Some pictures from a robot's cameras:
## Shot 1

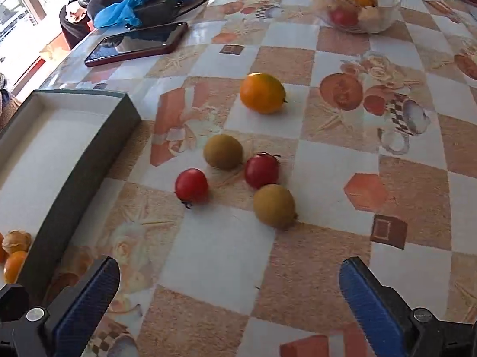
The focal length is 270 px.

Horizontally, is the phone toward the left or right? left
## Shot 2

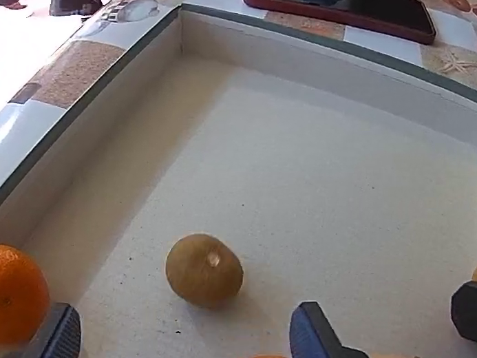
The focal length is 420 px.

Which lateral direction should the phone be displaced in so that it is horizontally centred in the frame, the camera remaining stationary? left
